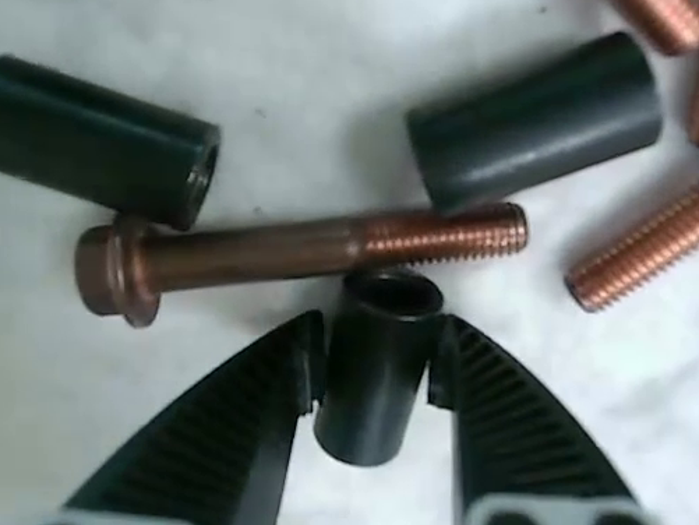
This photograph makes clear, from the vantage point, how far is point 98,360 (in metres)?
0.136

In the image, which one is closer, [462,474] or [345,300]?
[462,474]

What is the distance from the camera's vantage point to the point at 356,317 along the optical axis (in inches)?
4.50

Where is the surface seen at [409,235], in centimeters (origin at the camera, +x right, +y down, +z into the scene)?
(1.1, -0.5, 11.4)

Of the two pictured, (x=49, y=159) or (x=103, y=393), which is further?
(x=103, y=393)

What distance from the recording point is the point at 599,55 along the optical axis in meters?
0.097

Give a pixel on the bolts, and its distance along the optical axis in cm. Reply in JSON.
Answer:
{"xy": [300, 253], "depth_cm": 11.5}

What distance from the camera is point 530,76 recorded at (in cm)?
10.0

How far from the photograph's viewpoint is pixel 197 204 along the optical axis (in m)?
0.113

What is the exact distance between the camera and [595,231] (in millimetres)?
117

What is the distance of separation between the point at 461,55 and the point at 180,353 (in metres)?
0.082

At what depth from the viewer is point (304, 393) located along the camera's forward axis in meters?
0.119

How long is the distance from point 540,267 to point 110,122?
8.1 cm

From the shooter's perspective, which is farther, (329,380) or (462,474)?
(329,380)

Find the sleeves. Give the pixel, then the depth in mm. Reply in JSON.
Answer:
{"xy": [536, 122], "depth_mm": 98}

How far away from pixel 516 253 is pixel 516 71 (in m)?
0.032

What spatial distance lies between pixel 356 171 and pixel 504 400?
0.153ft

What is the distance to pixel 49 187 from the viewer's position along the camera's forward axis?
11.1 cm

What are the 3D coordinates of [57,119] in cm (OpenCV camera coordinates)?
(-4.7, -2.3, 10.2)

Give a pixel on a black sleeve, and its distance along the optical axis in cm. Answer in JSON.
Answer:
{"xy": [378, 363], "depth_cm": 11.6}
